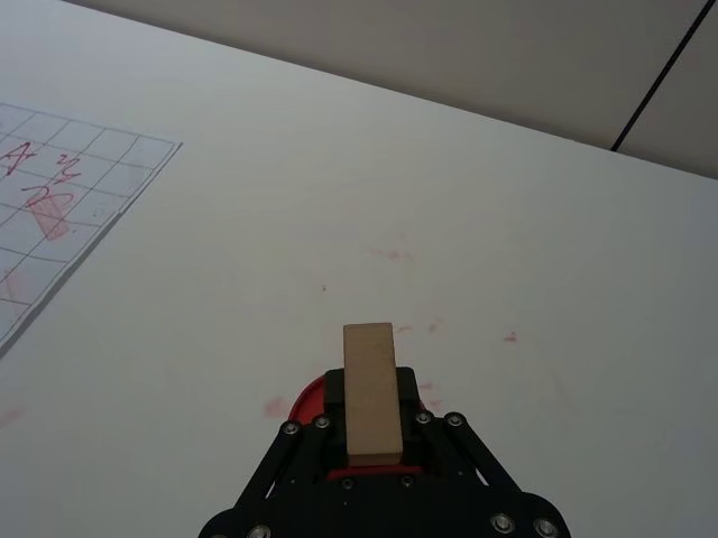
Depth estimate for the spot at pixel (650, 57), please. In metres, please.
Roughly 0.322m.
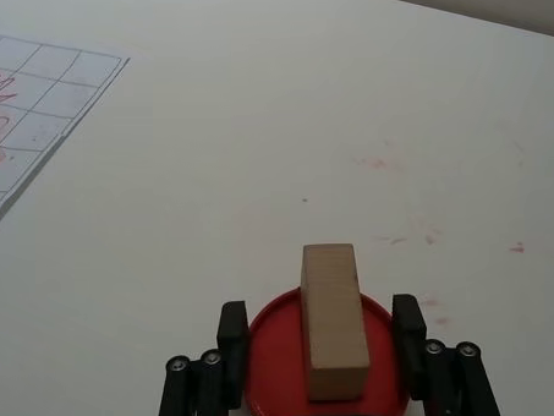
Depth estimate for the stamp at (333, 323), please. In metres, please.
Roughly 0.154m.
